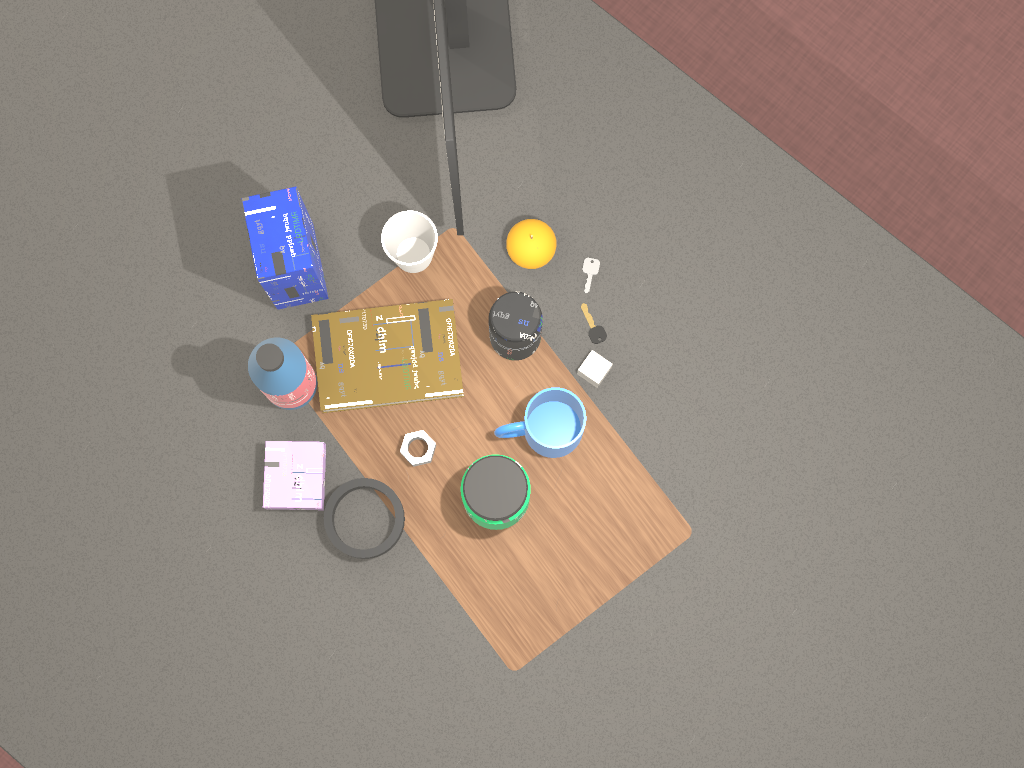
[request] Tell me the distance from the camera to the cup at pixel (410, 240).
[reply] About 2.06m.
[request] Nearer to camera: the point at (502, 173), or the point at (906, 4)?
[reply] The point at (502, 173).
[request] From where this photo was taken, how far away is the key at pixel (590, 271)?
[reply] About 2.05m.
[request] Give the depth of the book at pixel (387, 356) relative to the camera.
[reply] About 2.02m.
